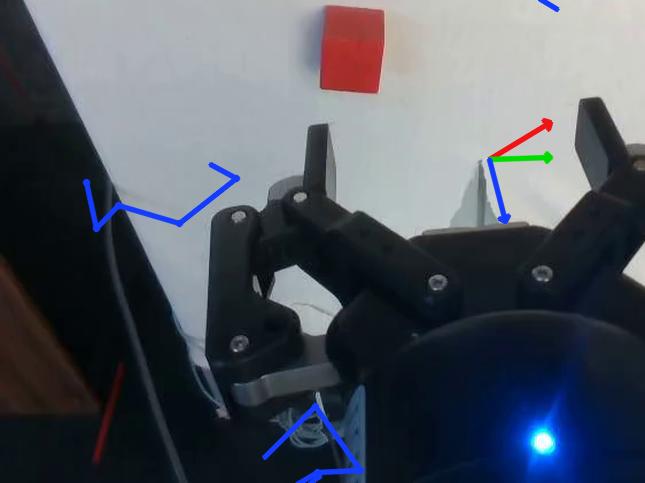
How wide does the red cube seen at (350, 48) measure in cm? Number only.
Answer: 4.9
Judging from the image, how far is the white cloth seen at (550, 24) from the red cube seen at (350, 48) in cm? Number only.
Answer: 17.2
